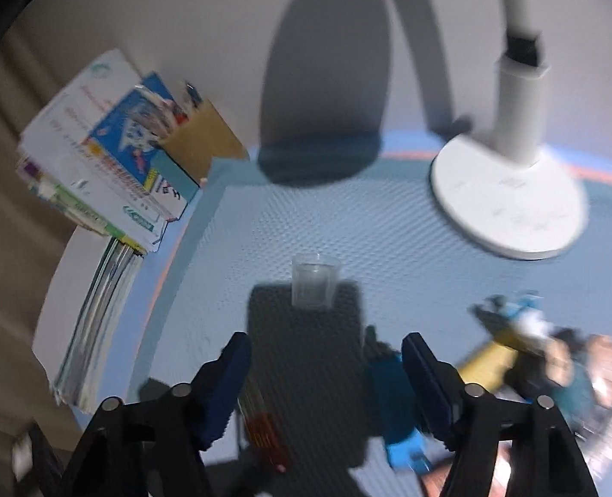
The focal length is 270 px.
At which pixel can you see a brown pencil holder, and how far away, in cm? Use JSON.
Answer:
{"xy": [205, 140], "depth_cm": 33.4}

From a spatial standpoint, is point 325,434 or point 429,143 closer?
point 325,434

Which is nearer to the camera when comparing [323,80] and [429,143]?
[429,143]

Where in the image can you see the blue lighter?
[396, 410]

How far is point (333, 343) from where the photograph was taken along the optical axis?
16.6cm

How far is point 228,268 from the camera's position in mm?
243

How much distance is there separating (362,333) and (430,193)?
0.398 ft

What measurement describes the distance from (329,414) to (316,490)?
56mm

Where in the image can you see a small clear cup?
(314, 282)

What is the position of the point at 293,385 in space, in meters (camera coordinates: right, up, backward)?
(-0.009, -0.091, -0.161)

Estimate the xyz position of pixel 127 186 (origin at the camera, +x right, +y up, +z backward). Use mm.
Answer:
(-235, 85, -284)

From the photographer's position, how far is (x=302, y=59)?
0.814ft

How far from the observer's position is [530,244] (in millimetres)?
126

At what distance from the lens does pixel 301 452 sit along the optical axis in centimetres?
13.3

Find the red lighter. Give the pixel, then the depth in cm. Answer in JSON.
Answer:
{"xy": [265, 428], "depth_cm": 14.8}

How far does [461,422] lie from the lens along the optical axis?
0.056m

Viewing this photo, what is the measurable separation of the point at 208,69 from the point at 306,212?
0.808 feet

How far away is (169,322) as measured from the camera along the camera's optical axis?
24.8cm

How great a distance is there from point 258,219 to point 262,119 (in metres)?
0.162

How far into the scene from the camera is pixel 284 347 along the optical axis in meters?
0.179
